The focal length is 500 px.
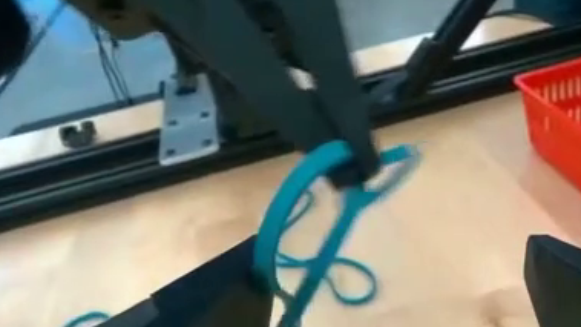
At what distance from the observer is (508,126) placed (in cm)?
39.8

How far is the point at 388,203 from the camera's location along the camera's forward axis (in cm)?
35.5

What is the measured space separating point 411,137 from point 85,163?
29.0cm

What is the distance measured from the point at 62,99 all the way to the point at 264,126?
110.63 inches

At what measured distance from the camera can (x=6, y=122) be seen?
283.5 cm

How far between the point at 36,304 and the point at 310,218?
0.627ft

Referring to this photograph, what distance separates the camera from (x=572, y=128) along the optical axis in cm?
29.3

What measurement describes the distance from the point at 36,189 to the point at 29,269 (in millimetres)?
89

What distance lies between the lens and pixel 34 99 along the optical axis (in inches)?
119.01

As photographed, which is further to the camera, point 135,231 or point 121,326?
point 135,231

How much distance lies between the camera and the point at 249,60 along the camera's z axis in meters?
0.090

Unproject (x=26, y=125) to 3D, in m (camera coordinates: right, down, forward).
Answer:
(-1.327, -0.192, 2.732)

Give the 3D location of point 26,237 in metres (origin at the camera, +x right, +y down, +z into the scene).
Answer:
(-0.206, 0.059, 0.420)

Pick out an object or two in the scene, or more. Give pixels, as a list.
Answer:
- teal rubber band (318, 211)

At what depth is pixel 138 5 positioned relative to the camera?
0.306 feet

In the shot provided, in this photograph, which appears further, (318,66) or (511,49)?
(511,49)

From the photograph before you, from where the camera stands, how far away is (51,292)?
1.179 feet

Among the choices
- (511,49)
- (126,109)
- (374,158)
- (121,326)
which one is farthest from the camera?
(126,109)
